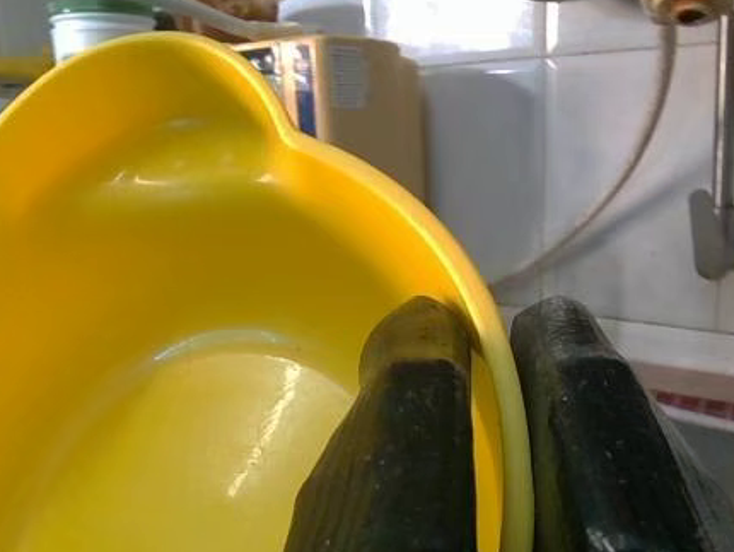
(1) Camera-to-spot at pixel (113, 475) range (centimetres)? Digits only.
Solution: 15
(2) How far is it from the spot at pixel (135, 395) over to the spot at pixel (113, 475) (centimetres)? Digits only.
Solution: 2
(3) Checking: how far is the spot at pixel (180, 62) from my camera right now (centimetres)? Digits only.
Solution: 12
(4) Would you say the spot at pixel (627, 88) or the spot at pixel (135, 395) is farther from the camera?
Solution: spot at pixel (627, 88)
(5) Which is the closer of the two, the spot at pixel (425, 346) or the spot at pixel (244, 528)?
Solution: spot at pixel (425, 346)
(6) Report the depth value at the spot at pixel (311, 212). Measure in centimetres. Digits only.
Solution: 13
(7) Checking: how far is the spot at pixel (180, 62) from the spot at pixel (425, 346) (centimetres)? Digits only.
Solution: 8
